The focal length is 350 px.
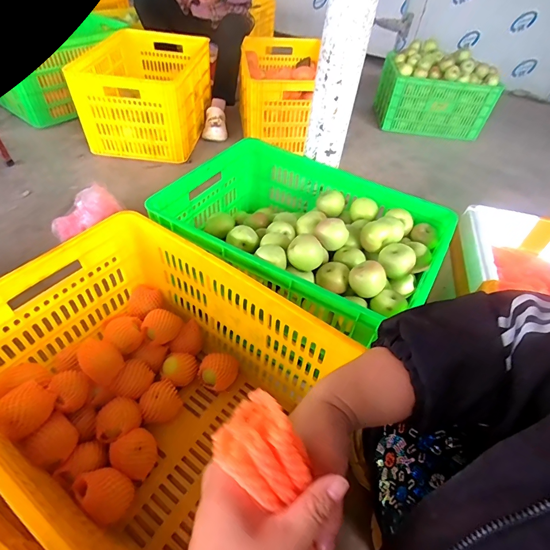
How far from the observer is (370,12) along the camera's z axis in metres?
0.68

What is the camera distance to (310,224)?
78.5 cm

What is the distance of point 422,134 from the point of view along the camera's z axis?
1.78 m

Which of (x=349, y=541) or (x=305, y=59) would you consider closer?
(x=349, y=541)

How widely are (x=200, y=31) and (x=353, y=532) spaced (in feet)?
5.91

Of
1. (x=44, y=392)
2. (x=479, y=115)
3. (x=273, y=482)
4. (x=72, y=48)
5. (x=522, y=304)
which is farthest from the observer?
(x=479, y=115)

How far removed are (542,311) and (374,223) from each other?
1.474 feet

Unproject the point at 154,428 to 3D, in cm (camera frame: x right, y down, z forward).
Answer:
(-24.6, 31.5, 72.0)

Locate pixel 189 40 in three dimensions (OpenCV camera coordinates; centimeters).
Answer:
(-35.4, -97.8, 146.1)

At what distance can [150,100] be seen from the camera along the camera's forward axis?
4.007 ft

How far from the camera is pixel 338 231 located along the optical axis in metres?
0.74

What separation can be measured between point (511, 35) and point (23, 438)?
2.56 m

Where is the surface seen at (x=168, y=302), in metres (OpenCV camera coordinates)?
(-0.265, 0.068, 0.875)

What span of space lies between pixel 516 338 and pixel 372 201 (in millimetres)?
590

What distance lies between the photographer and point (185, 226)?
0.72 m

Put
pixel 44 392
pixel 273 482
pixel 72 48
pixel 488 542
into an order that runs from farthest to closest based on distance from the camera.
1. pixel 72 48
2. pixel 44 392
3. pixel 273 482
4. pixel 488 542

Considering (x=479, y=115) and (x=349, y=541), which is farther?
(x=479, y=115)

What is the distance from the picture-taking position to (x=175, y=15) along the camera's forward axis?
1483 mm

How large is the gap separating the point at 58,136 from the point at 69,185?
320 mm

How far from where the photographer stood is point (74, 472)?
621mm

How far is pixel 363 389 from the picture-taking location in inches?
12.52

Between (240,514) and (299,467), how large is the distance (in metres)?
0.05

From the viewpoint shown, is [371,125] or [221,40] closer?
[221,40]
